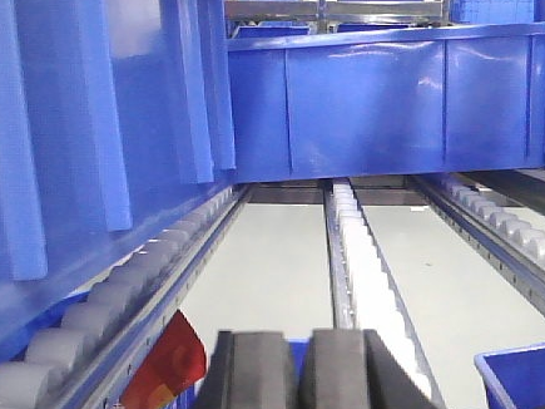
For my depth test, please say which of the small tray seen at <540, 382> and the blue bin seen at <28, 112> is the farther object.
Comparing the small tray seen at <540, 382> with the blue bin seen at <28, 112>, the object at greater depth is the small tray.
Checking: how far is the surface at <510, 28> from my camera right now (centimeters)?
In camera coordinates, the surface at <510, 28> has a depth of 68.2cm.
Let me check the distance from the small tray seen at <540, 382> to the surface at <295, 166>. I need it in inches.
Taking depth into account, the small tray seen at <540, 382> and the surface at <295, 166> are 21.6in apart.
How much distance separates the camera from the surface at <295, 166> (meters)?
From the lens, the surface at <295, 166> is about 0.759m away.
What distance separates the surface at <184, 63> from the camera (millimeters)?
From the lens, the surface at <184, 63> is about 431mm away.
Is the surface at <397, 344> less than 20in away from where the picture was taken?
yes
